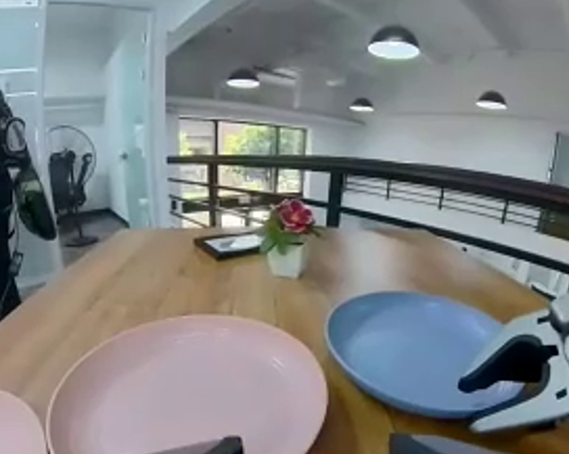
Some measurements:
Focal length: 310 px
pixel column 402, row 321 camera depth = 0.409 m
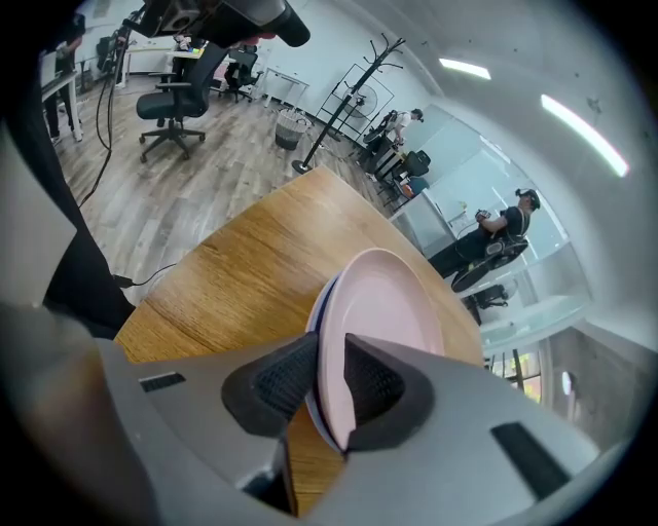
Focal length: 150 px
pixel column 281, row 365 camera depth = 0.071 m
